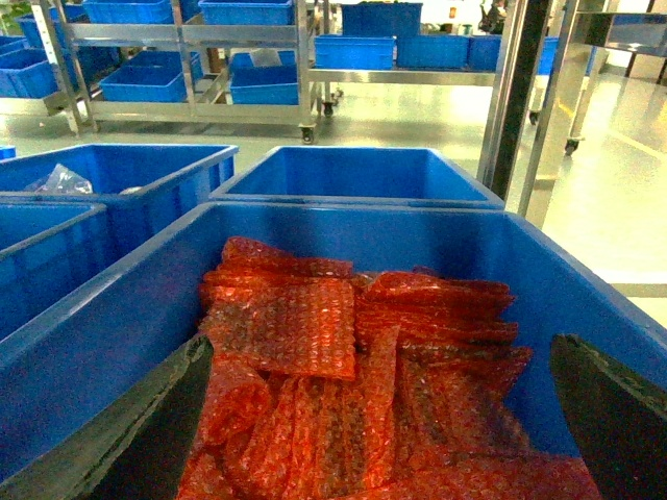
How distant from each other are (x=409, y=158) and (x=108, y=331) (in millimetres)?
752

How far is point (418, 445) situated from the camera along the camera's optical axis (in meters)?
0.264

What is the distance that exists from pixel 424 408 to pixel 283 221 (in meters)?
0.259

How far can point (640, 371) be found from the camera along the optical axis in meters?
0.229

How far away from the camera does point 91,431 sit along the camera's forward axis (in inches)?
2.71

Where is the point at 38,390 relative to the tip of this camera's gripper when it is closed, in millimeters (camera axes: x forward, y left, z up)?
(109, 162, -43)

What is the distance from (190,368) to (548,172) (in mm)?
764

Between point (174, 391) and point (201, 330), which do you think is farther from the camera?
point (201, 330)

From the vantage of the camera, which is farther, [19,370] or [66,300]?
[66,300]

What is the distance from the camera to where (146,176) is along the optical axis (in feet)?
3.097

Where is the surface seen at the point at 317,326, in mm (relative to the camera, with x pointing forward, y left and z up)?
(348, 20, -56)

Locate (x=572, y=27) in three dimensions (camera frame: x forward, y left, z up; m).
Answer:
(0.608, -0.338, 0.339)

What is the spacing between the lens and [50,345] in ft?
0.720

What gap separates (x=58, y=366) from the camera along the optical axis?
0.224 metres

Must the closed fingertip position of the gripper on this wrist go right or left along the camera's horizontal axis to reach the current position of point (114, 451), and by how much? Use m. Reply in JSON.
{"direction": "left", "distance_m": 0.044}

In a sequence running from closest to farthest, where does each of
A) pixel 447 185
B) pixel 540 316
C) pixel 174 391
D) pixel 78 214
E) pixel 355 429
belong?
pixel 174 391 → pixel 355 429 → pixel 540 316 → pixel 78 214 → pixel 447 185

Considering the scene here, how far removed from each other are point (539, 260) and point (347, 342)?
18.0 cm

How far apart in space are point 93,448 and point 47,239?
39.2 cm

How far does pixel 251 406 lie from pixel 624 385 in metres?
0.232

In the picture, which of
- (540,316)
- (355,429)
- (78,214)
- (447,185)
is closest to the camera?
(355,429)

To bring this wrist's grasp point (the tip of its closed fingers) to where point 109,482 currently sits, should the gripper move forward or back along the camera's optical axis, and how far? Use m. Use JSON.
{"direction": "back", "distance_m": 0.038}

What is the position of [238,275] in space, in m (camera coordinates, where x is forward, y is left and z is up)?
(0.414, 0.102, -0.016)

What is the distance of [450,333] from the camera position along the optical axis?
0.364m

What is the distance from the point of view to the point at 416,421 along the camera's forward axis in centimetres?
28.6

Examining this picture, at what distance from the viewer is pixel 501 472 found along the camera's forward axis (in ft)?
0.728

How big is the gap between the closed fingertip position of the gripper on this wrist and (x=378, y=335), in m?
0.255

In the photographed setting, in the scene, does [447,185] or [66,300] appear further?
[447,185]
